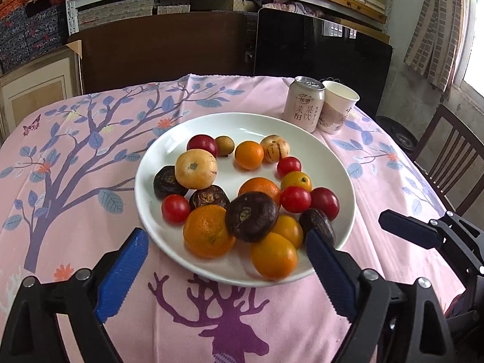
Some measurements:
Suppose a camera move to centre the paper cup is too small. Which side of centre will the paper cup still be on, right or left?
Right
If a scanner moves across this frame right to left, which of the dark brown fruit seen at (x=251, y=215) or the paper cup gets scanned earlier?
The paper cup
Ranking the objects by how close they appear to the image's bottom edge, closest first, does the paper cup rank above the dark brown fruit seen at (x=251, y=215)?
No
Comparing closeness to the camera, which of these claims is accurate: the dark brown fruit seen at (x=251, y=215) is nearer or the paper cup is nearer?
The dark brown fruit is nearer
